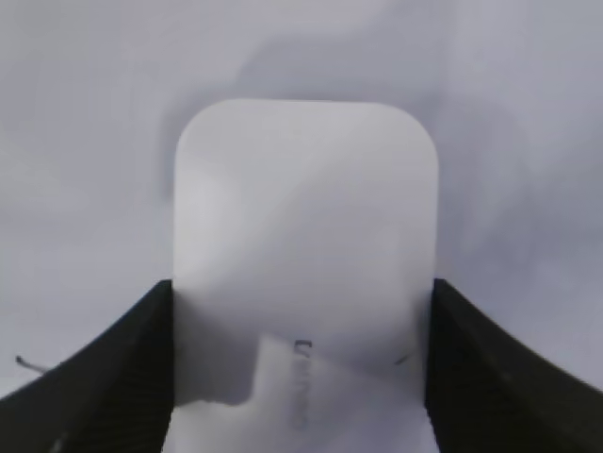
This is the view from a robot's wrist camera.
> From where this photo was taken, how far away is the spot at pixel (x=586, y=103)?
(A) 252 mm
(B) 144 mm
(B)
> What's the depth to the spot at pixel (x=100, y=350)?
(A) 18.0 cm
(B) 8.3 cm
(B)
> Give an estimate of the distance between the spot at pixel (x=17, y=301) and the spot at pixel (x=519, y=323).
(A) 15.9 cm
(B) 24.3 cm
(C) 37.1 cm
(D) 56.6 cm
(A)
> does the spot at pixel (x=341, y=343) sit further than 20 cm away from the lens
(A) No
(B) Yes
(A)
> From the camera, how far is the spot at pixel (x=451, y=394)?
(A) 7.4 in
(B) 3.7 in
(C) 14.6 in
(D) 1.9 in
(B)
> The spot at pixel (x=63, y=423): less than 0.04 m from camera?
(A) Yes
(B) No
(B)
